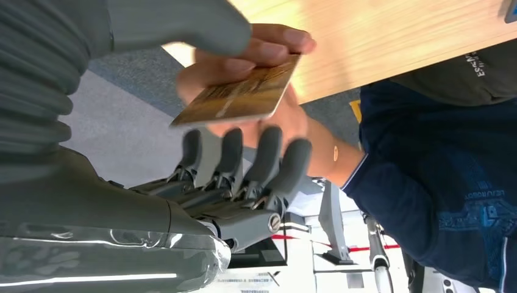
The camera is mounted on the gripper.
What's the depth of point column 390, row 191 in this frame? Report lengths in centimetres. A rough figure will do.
42cm
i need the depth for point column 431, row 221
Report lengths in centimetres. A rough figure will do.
41cm
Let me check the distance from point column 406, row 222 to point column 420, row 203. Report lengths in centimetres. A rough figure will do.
4cm
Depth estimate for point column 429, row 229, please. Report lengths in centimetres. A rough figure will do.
41cm
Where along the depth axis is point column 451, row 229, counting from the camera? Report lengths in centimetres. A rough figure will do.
40cm
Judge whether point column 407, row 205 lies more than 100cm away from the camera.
nope
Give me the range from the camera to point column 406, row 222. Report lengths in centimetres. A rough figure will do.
41cm
